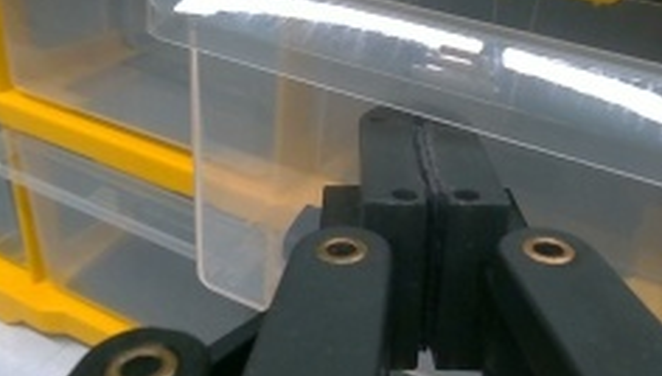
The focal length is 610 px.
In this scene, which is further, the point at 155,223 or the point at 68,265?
the point at 68,265

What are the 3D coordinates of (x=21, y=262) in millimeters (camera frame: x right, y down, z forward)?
(-141, 33, 288)

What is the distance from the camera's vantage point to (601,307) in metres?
0.06

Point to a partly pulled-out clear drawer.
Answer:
(551, 141)

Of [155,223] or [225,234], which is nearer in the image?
[225,234]

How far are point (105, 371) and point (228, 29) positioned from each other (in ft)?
0.18

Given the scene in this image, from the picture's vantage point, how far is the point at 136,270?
9.85 inches

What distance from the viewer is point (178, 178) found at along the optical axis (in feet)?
0.67

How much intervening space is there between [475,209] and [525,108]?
1.6cm

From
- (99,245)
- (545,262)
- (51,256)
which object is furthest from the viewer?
(51,256)

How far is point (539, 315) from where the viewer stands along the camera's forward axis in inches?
2.52

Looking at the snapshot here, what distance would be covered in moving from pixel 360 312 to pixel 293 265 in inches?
0.47

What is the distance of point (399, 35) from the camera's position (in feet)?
0.28

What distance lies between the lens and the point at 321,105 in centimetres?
12.0

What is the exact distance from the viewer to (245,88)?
0.406ft

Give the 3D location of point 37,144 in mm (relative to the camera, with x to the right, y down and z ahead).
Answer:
(-108, -16, 230)

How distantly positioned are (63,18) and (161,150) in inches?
2.23

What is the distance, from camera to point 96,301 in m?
0.27
